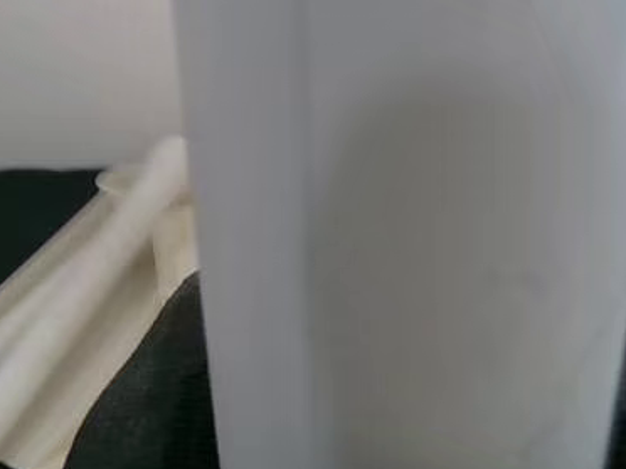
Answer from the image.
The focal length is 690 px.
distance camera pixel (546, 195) That's 5.4 cm.
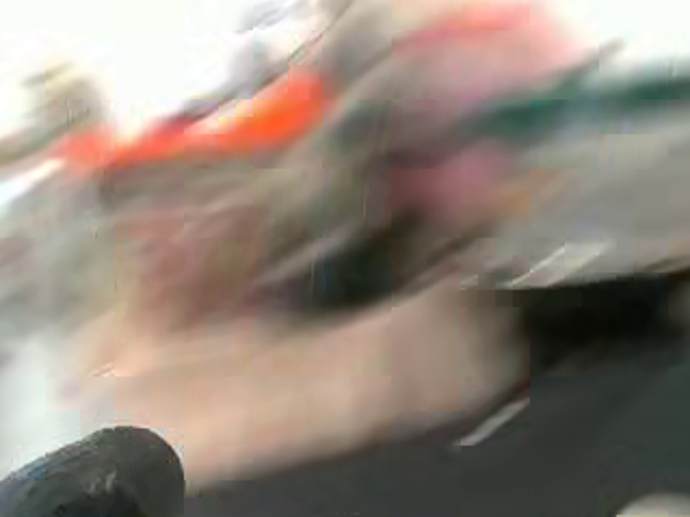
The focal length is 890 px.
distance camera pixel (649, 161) That's 90.9 cm.
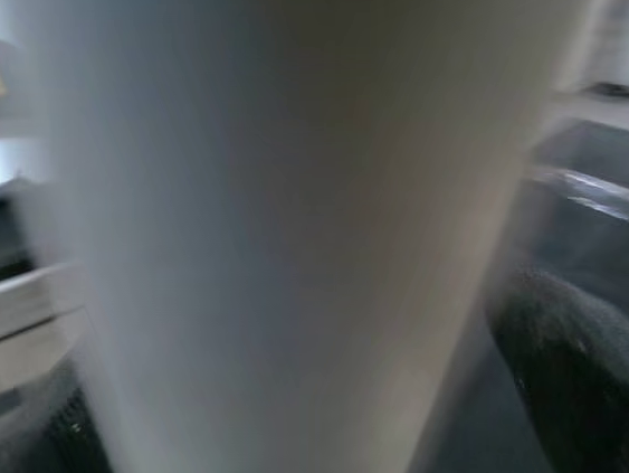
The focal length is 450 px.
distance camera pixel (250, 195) That's 6.2 cm.
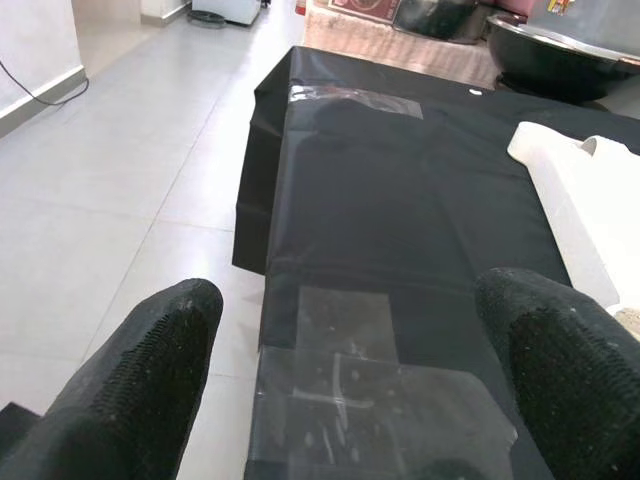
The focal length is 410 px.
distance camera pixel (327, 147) That's 41.8 cm.
